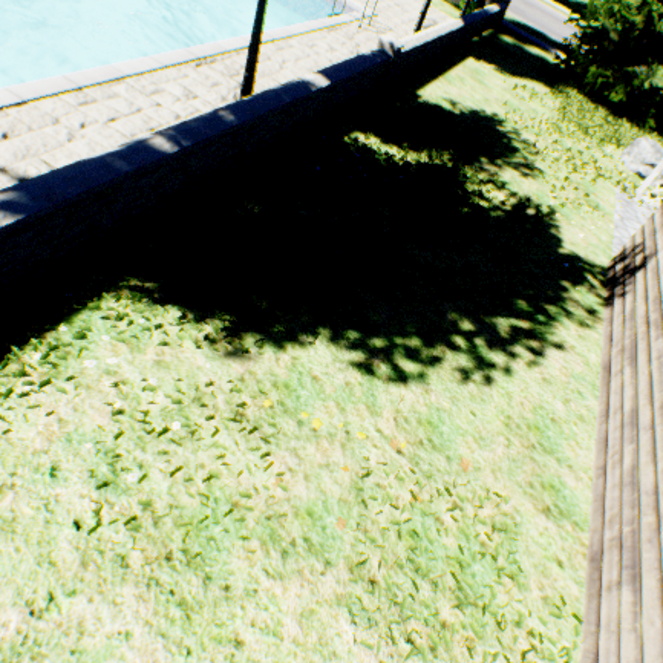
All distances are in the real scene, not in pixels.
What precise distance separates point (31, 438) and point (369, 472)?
2645 millimetres

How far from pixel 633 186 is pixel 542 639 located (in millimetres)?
11846

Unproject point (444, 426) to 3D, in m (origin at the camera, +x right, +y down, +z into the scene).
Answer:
(1.21, 1.00, 5.05)

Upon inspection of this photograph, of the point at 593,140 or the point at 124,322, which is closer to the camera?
the point at 124,322

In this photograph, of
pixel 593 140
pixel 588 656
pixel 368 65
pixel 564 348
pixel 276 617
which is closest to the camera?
pixel 276 617

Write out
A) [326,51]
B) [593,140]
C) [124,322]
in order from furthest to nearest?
1. [593,140]
2. [326,51]
3. [124,322]

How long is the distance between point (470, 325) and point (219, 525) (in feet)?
13.0

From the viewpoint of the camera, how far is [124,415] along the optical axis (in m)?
4.19

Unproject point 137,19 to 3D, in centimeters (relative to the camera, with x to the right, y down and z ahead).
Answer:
(-494, -806, 1325)

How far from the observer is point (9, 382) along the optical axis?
13.5 feet

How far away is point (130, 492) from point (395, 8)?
17.3 m

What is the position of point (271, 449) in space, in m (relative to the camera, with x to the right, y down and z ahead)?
(-0.50, 1.03, 4.34)

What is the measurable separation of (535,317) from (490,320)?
0.87m

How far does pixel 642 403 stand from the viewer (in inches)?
197

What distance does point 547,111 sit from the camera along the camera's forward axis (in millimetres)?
14016

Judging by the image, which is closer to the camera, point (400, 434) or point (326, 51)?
point (400, 434)

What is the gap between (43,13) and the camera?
12232 mm

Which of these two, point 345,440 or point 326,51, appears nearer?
point 345,440

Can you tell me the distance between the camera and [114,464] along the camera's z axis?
12.8 ft

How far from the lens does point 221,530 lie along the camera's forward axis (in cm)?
378

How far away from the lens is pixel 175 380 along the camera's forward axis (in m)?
4.53

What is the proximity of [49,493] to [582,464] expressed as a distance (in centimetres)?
505

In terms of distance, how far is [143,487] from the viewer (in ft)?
12.6
